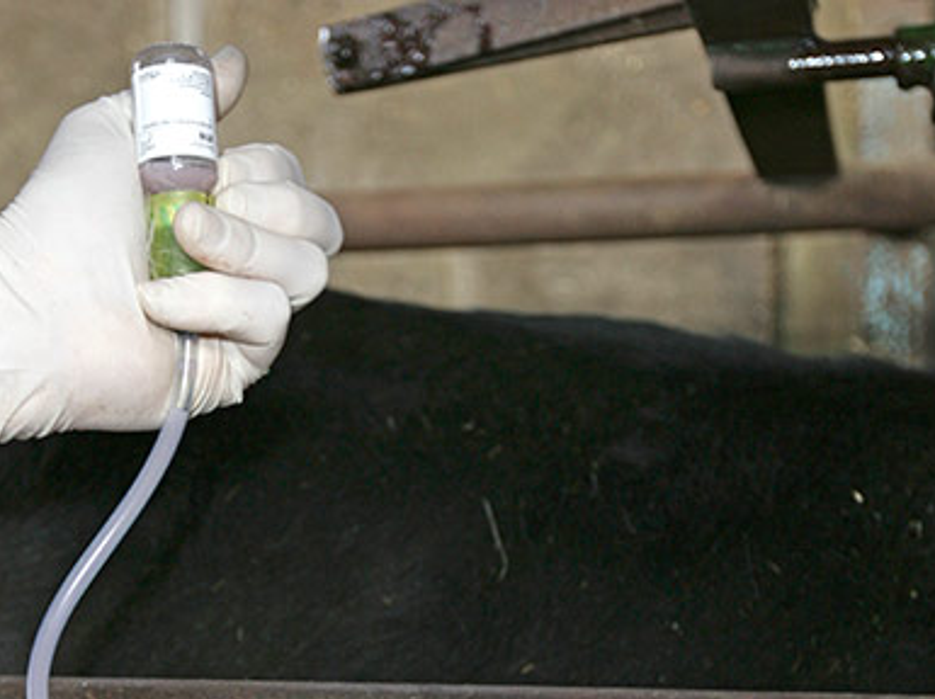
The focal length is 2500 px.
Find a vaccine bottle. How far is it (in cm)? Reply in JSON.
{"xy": [173, 141], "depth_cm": 98.9}
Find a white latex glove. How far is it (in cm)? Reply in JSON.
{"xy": [100, 297], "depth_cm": 105.3}
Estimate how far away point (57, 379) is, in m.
1.060
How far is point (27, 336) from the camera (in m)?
1.052
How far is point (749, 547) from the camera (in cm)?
116.8
